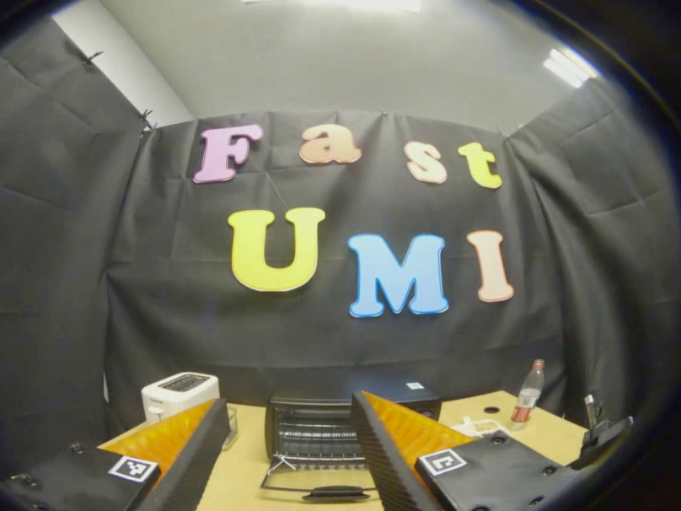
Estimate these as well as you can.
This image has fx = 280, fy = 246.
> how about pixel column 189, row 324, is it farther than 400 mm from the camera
yes
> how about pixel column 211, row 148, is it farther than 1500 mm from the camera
no
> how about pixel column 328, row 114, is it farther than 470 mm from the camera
yes
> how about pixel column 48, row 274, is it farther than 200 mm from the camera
yes
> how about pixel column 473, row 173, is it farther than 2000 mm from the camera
no
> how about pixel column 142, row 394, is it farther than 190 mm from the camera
yes
